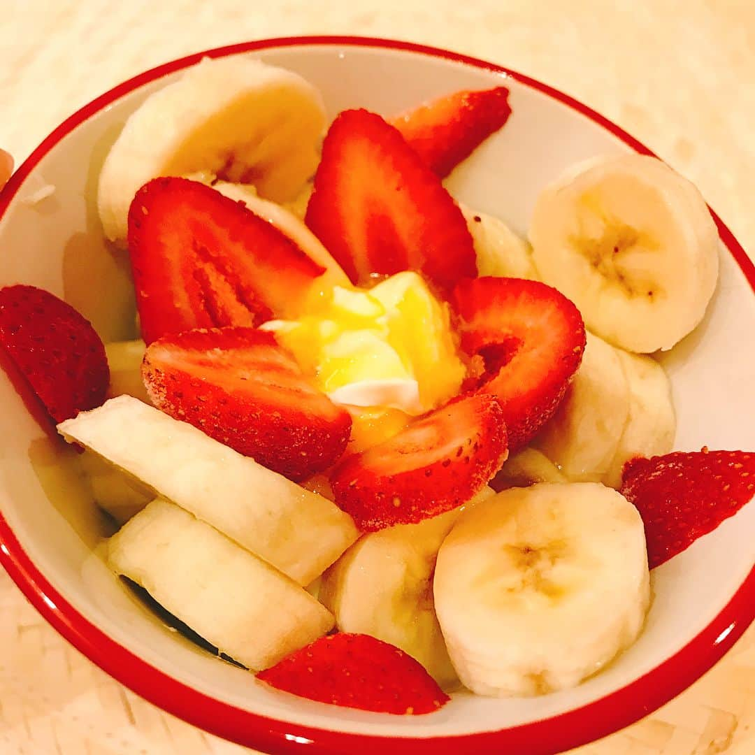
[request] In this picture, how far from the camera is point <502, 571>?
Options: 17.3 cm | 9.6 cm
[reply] 17.3 cm
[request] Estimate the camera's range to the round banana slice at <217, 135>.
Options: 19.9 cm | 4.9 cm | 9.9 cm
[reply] 19.9 cm
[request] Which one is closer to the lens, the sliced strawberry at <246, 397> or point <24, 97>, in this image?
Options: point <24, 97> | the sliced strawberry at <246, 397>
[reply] the sliced strawberry at <246, 397>
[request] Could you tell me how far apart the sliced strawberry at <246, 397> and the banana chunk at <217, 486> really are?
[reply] 1.5 cm
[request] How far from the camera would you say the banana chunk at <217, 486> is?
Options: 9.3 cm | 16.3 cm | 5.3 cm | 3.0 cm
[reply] 16.3 cm
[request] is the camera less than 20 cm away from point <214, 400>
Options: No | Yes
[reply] Yes
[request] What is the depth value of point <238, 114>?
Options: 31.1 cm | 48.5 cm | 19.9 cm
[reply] 19.9 cm
